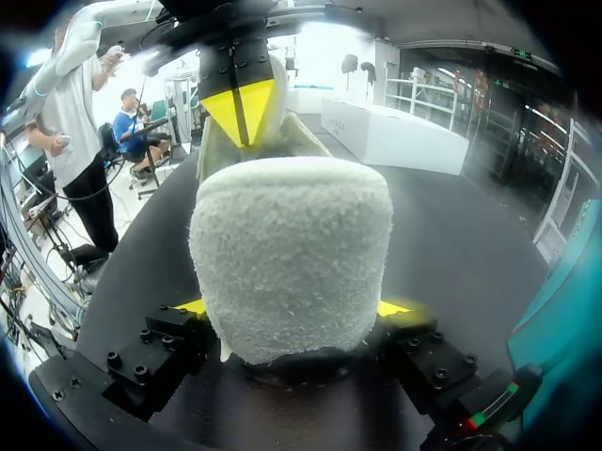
**Question:** Which is nearer to the camera, would you say: point (152, 201) or point (150, 174)?
**Answer:** Point (152, 201)

**Question:** In this picture, how far from the camera is point (182, 140)? Round it.
**Answer:** 1.7 metres

**Question:** Which one is more in the foreground, point (198, 134) or point (137, 318)?
**Answer:** Point (137, 318)

